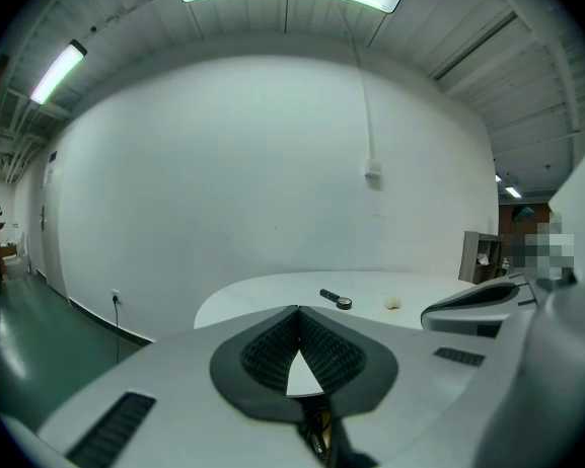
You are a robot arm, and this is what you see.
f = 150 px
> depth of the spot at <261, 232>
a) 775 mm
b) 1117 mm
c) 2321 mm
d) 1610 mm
a
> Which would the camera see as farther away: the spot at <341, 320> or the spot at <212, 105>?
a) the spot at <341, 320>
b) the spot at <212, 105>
b
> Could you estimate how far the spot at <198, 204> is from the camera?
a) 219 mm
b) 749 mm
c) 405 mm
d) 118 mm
b
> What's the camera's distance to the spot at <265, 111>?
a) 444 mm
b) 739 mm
b
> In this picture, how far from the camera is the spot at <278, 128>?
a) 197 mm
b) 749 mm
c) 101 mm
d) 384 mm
b
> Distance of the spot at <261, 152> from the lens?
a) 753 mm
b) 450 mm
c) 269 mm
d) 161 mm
a
